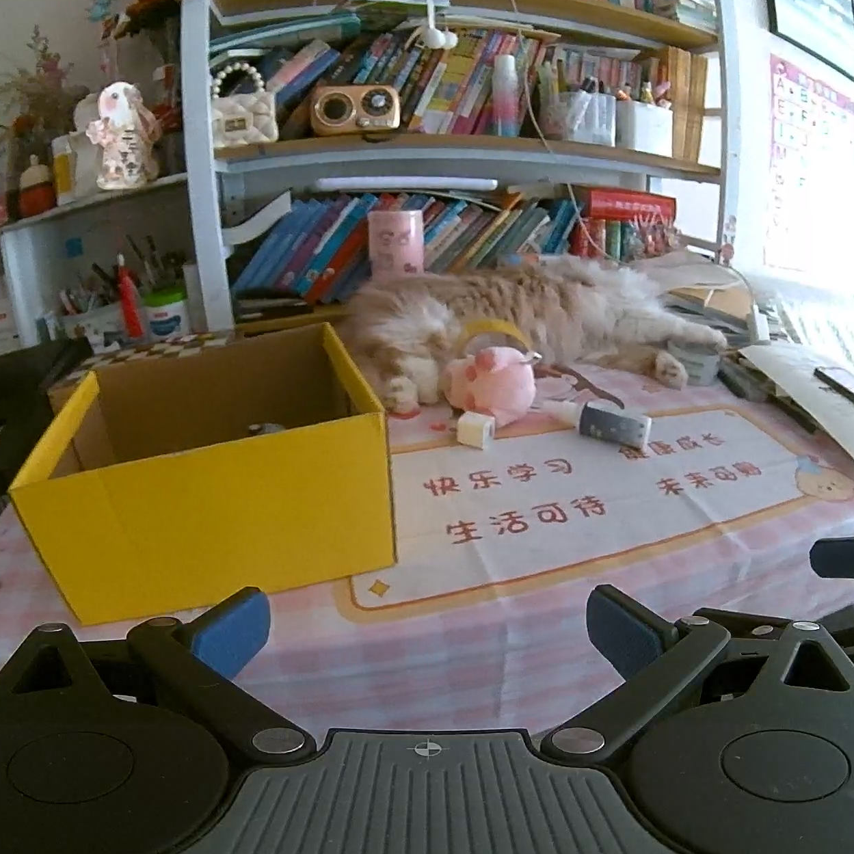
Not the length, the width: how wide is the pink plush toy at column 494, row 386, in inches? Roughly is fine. ~4 in
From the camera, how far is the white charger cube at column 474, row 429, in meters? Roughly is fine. ~0.48 m
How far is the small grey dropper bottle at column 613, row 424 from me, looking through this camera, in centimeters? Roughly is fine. ~48 cm
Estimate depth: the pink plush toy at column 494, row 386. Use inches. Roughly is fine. ~20 in
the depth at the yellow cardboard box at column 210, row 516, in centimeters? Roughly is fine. ~28 cm
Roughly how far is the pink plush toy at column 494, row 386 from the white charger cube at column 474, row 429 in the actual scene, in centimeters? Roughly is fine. ~5 cm
